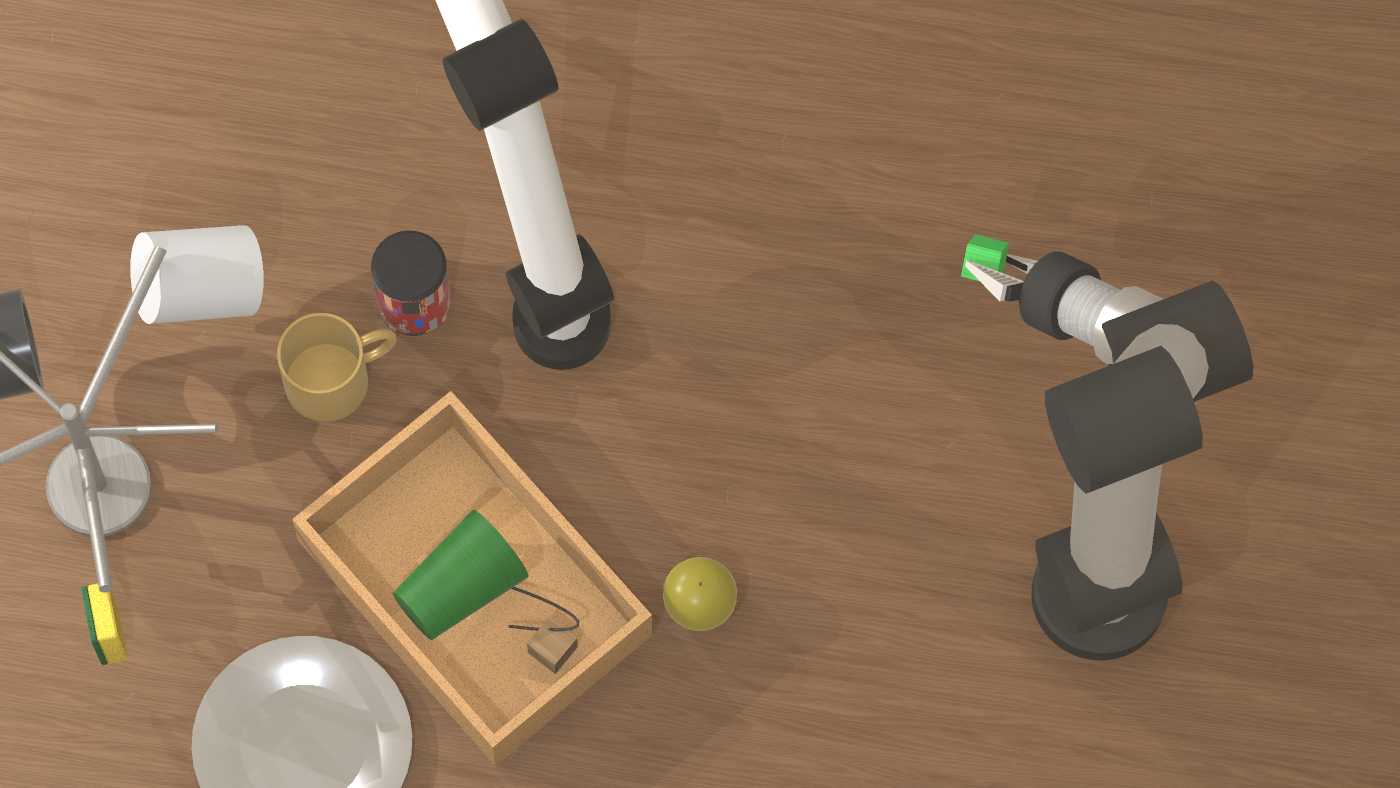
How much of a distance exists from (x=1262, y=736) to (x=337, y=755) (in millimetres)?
896

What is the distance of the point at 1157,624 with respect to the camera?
430.2cm

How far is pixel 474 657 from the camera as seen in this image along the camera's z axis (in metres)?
4.314

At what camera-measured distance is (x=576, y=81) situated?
4510 mm

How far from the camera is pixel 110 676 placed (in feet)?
14.129

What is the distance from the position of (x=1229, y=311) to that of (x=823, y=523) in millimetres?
507

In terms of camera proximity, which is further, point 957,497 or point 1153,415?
point 957,497

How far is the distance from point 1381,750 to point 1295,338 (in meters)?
0.428

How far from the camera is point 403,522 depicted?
14.292 ft

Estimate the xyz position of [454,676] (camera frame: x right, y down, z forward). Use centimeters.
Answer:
(-23.9, 27.5, 430.7)

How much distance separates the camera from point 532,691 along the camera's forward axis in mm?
4303

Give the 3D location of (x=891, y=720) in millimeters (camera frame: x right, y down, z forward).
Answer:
(186, 317, 4301)

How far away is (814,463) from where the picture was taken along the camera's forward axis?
14.381 feet

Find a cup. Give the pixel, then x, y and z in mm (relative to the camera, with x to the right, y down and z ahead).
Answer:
(460,576), at (-229, 175, 4240)

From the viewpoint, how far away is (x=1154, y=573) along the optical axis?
4.201m

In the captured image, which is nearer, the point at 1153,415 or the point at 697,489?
the point at 1153,415

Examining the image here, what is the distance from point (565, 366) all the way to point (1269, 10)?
818mm

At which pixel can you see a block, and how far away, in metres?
(552, 645), 4.283 metres
